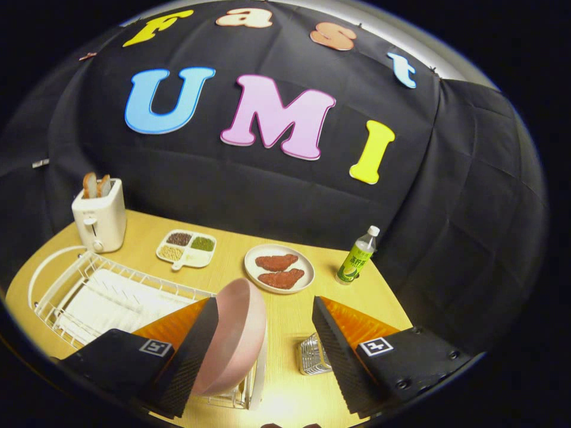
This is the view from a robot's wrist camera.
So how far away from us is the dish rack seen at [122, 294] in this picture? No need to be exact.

0.25 metres.

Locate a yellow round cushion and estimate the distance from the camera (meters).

No yellow round cushion in view.

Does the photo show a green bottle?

Yes.

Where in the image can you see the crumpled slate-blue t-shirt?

Not visible.

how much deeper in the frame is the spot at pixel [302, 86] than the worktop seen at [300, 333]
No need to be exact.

0.17 metres.

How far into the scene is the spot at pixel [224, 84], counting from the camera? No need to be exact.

0.44 metres.

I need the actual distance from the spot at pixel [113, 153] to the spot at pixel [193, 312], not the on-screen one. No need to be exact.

0.71 metres.

